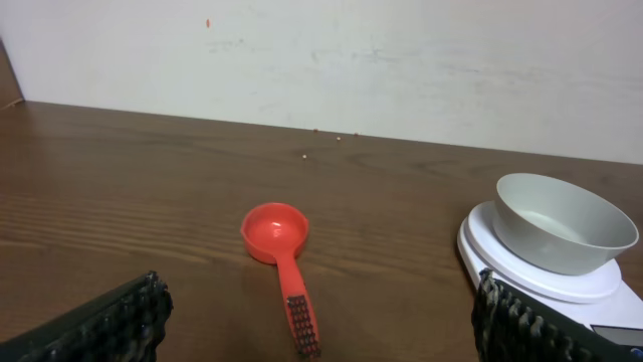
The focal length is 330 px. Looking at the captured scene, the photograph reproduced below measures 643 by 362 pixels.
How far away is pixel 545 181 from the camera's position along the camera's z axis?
0.356 meters

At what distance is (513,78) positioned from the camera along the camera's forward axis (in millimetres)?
563

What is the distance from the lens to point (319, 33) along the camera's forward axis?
0.530m

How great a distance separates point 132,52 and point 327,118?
1.154 ft

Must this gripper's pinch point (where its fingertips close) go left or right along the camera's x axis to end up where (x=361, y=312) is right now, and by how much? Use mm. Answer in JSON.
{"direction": "right", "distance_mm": 33}

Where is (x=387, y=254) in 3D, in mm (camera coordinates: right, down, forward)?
(67, 78, 348)

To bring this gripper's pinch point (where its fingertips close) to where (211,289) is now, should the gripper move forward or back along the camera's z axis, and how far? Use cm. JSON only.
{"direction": "forward", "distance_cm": 19.2}

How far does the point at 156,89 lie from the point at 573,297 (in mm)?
656

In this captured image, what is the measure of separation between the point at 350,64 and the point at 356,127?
0.114 m

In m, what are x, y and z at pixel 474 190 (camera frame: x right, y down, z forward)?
(0.223, 0.013, 0.483)

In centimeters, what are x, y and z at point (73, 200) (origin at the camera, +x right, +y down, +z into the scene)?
(-28.8, 2.2, 37.1)

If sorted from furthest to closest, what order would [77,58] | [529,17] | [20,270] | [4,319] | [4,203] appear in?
[77,58], [529,17], [4,203], [20,270], [4,319]

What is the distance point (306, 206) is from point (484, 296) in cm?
32.0

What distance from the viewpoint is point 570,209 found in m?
0.349

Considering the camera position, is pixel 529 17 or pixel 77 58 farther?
pixel 77 58

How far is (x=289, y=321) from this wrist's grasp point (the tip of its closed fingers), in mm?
178

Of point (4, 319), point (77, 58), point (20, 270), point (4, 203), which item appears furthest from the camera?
point (77, 58)

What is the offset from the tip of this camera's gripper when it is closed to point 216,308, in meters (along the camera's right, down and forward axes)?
(-0.089, 0.072, 0.175)

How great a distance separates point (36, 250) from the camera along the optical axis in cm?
30.3

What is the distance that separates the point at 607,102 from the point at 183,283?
738 mm

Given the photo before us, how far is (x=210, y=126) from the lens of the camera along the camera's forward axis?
1.920ft

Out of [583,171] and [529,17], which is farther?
[583,171]

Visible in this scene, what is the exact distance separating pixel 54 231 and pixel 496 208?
44.5cm

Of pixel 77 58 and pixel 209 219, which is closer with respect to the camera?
pixel 209 219

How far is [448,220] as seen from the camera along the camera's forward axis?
41.1 centimetres

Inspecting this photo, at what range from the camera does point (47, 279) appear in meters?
0.278

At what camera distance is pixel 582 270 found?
285 millimetres
